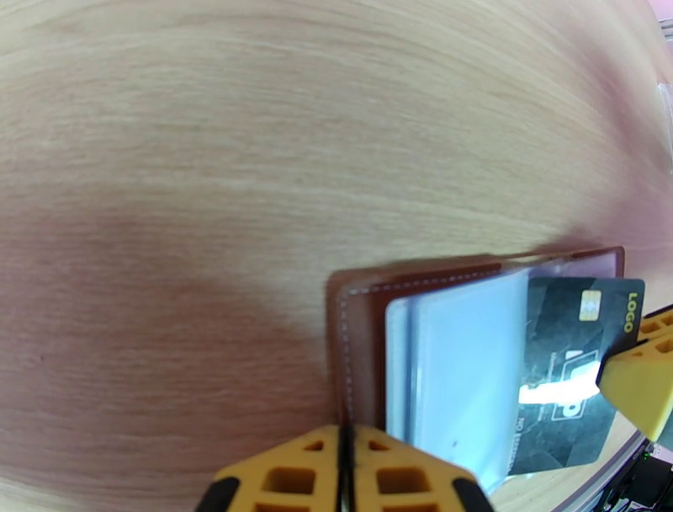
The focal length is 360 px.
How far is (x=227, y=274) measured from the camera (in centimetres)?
7.9

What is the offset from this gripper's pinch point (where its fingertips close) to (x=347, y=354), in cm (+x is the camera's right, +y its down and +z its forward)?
(-0.1, -2.4, 0.1)

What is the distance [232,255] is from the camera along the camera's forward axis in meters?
0.079

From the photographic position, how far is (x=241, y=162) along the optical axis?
7.8 cm

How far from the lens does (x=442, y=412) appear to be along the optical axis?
0.321ft

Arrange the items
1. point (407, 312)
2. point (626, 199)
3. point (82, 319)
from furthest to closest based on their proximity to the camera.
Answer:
1. point (626, 199)
2. point (407, 312)
3. point (82, 319)

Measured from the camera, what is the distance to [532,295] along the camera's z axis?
111mm

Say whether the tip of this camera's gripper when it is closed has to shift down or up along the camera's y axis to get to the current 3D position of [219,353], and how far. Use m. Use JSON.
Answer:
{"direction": "up", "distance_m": 0.027}

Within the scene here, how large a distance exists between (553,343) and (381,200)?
8.3 centimetres

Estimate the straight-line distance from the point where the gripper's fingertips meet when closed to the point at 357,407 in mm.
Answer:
9

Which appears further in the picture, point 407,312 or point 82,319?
point 407,312

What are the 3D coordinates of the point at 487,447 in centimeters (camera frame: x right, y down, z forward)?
(5.4, 6.8, 10.8)

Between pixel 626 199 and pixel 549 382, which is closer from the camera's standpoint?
pixel 549 382

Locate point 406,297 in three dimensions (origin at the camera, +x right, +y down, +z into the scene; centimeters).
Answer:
(1.8, 0.9, 9.4)

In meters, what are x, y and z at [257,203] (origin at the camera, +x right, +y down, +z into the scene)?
(-0.019, -0.014, 0.080)

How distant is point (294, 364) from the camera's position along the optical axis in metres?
0.087

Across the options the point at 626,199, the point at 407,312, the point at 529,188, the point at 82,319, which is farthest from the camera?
the point at 626,199

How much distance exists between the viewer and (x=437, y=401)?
0.318ft

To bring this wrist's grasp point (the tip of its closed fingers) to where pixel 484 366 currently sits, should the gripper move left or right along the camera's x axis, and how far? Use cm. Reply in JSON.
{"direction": "right", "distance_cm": 4.4}

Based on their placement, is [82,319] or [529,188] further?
[529,188]

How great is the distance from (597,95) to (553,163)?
8.3 centimetres

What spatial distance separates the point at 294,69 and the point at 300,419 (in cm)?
9.2

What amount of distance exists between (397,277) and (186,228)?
0.056m

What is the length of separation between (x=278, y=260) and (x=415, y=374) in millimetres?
48

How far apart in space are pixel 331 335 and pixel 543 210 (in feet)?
0.307

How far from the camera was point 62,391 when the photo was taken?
0.207ft

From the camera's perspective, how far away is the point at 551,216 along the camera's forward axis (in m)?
0.122
